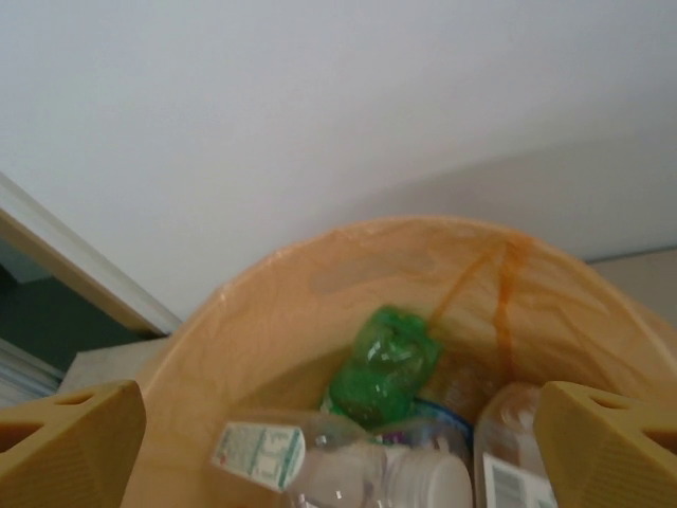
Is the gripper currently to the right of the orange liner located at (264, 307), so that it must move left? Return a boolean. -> True
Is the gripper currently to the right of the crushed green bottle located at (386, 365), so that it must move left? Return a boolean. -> False
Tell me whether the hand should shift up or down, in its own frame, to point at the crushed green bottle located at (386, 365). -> Move down.
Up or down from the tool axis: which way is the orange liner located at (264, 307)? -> You'd move down.
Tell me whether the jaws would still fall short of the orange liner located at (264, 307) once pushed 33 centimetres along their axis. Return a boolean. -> False
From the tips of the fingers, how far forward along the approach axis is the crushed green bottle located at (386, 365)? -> About 14.9 centimetres along the axis.
